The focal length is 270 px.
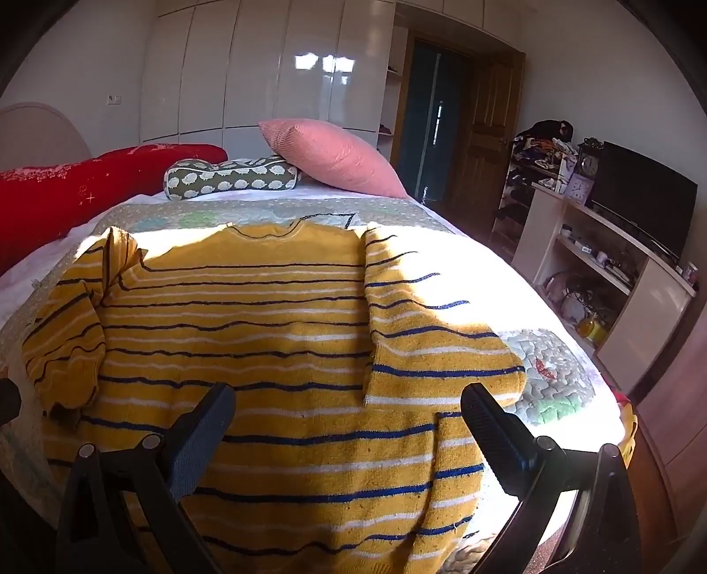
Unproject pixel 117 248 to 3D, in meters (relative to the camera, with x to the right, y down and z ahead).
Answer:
(-0.312, -0.076, 0.263)

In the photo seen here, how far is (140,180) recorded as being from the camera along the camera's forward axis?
0.619 m

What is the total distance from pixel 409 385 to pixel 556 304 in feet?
4.984

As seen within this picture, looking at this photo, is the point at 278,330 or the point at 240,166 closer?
the point at 278,330

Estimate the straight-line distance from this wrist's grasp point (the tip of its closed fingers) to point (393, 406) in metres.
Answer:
0.058

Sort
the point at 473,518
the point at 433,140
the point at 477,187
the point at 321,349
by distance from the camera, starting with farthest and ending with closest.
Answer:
the point at 433,140
the point at 477,187
the point at 321,349
the point at 473,518

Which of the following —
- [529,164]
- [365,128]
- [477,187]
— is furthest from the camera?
[477,187]

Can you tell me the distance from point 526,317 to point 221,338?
0.375m

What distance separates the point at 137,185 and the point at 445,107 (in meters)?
3.274

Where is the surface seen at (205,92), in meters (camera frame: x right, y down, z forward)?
(-1.152, -1.708, 1.454)

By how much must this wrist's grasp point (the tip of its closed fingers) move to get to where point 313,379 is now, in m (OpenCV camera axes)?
(-0.027, 0.019, 0.066)

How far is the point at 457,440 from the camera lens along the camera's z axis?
0.161 meters

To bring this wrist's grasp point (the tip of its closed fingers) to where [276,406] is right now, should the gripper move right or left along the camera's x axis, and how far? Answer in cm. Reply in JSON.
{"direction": "left", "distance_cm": 5.0}

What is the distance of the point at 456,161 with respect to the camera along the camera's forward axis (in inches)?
107.25

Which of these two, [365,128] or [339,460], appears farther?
[365,128]

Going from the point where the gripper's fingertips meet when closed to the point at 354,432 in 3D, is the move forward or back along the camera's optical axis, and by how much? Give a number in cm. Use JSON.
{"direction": "forward", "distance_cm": 3.6}

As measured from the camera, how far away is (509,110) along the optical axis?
1.732 metres

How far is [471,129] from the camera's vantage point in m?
2.330

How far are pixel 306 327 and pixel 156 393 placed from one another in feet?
0.476

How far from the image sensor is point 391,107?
2.205 m

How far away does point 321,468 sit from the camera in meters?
0.146

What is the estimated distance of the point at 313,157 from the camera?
60.8cm

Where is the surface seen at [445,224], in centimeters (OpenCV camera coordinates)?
(23.2, -19.2, 60.3)

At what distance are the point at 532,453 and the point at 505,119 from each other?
2.902 m

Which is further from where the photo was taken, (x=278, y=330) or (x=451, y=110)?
(x=451, y=110)

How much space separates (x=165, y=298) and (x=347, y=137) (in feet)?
2.013

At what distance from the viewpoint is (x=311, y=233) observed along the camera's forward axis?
429 mm
